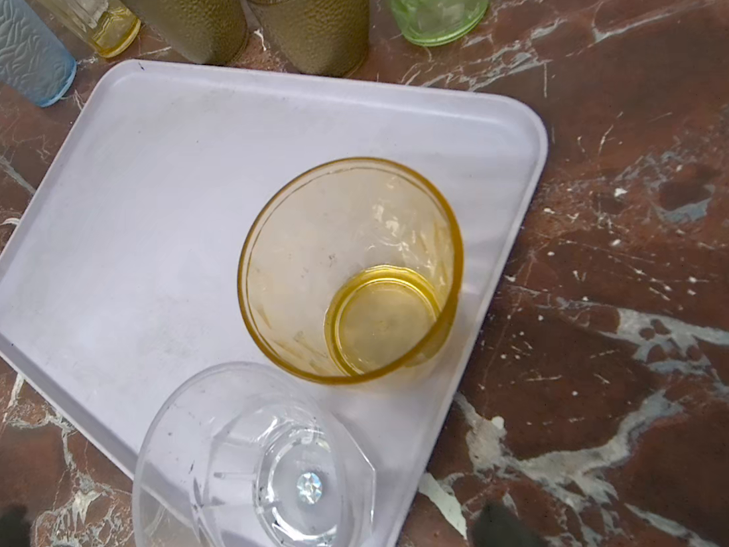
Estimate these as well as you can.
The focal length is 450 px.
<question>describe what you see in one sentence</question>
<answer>a pale tray holding a yellow tumbler and a clear cup sits on a reddish-brown marble surface, with several more colored cups along the top edge.</answer>
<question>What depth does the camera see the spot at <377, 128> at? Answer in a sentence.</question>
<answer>The distance from the camera to the spot at <377, 128> is 29.9 cm.</answer>
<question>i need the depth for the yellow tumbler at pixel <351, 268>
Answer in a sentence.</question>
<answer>The yellow tumbler at pixel <351, 268> appears at a camera distance of 25.2 cm.</answer>
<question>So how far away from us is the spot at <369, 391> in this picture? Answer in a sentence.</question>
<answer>The range from the camera to the spot at <369, 391> is 24.3 cm.</answer>
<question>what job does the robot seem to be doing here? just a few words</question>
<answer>moving cups on or off a tray</answer>
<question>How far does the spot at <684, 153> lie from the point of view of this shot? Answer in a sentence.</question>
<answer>The camera is separated from the spot at <684, 153> by 25.5 cm.</answer>
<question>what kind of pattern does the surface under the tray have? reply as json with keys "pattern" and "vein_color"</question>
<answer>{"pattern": "marbled", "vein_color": "whitish grey"}</answer>
